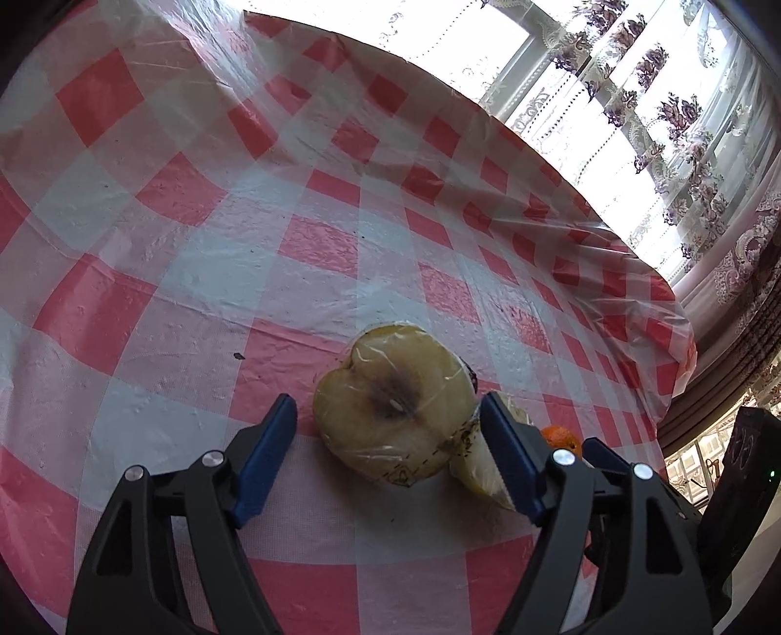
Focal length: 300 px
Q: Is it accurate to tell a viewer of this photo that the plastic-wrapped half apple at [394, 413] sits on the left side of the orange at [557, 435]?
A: Yes
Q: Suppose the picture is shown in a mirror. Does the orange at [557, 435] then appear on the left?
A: Yes
